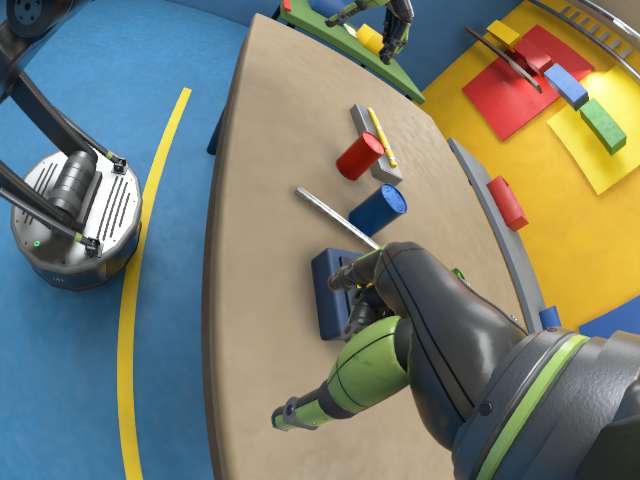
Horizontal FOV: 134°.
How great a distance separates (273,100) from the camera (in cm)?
54.9

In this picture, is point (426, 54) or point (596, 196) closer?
point (596, 196)

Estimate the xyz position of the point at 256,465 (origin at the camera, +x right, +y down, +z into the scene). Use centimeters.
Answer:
(-6.7, 23.8, 21.5)

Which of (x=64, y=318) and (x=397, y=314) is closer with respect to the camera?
(x=397, y=314)

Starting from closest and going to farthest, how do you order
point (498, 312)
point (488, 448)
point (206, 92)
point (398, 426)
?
point (488, 448)
point (498, 312)
point (398, 426)
point (206, 92)

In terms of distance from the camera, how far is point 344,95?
0.798 m

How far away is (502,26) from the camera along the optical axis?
2.086 meters

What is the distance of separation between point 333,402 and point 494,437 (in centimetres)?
7.5

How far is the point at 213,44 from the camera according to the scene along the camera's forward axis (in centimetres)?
196.5

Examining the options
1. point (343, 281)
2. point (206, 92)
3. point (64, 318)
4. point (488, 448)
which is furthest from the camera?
point (206, 92)

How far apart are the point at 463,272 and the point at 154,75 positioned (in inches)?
81.81

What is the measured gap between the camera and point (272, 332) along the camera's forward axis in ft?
1.011

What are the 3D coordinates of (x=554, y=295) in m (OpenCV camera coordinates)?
(2.232, 0.528, 1.890)

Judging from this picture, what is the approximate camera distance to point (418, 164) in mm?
859

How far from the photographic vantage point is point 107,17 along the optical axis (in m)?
1.348

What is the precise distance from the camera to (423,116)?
1.333 meters

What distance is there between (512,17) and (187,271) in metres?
4.848

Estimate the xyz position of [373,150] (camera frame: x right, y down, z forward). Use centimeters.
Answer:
(10.1, -16.9, 49.1)

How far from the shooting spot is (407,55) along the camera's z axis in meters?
3.147

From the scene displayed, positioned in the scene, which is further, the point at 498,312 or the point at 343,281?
the point at 343,281

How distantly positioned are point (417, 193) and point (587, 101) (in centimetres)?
267.2

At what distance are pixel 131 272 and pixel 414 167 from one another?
3.590 feet

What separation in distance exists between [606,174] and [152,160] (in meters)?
3.539
